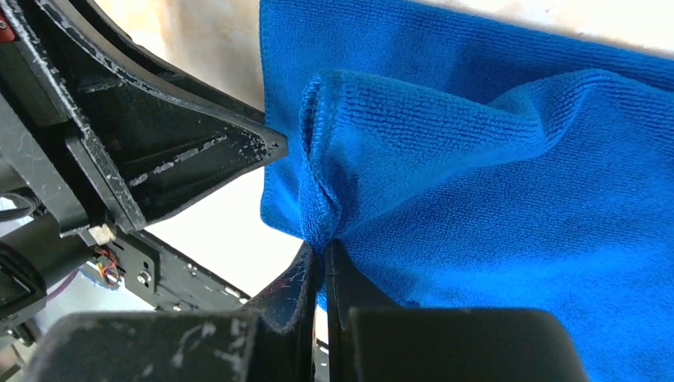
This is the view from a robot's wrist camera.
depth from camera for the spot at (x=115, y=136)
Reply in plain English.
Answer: The depth of the spot at (x=115, y=136) is 14.0 centimeters.
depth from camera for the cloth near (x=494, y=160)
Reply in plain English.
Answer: The depth of the cloth near (x=494, y=160) is 13.4 centimeters.
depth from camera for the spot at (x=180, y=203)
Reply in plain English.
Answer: The depth of the spot at (x=180, y=203) is 16.4 centimeters.
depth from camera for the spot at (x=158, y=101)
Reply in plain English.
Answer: The depth of the spot at (x=158, y=101) is 14.0 centimeters.
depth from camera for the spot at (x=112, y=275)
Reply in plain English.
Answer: The depth of the spot at (x=112, y=275) is 38.7 centimeters.
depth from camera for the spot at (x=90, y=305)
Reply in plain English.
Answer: The depth of the spot at (x=90, y=305) is 49.8 centimeters.
